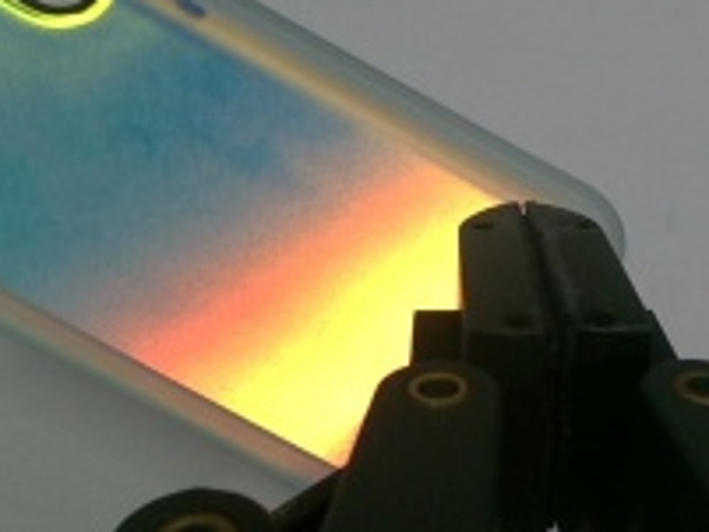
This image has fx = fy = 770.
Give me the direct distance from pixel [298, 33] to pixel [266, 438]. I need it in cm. About 8.4 cm
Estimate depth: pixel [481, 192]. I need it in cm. About 14.9 cm
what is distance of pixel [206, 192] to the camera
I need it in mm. About 140 mm
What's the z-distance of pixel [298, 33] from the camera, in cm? About 15.9 cm
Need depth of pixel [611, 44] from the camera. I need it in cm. About 17.4 cm
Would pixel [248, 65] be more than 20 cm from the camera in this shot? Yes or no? No
